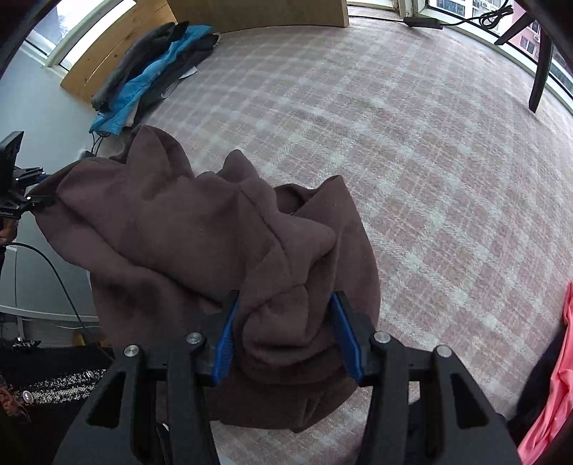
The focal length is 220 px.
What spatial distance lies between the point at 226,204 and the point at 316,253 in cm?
7.1

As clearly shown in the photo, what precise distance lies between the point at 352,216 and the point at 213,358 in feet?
0.34

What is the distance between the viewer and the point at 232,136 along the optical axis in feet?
0.71

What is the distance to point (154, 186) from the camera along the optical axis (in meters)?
0.16

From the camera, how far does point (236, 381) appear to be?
0.346 ft

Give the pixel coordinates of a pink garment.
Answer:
(559,376)

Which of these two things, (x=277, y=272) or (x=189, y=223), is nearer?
(x=277, y=272)

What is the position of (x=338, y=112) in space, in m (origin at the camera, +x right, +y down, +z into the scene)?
(0.051, -0.121, 0.183)

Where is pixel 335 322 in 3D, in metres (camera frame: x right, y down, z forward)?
(0.023, 0.040, 0.097)

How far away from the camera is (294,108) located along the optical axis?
20.0 cm

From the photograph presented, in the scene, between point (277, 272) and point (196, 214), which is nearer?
point (277, 272)

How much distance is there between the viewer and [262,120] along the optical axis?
0.21 metres

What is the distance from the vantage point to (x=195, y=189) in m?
0.15

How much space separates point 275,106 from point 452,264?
0.23m

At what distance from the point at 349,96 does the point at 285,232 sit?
0.17 m

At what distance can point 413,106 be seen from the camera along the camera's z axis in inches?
6.29

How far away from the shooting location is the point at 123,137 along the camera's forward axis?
0.33 meters

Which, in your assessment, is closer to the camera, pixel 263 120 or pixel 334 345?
pixel 334 345

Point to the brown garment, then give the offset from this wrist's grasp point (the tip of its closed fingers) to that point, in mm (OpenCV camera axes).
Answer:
(179, 222), offset (-77, -48, 15)
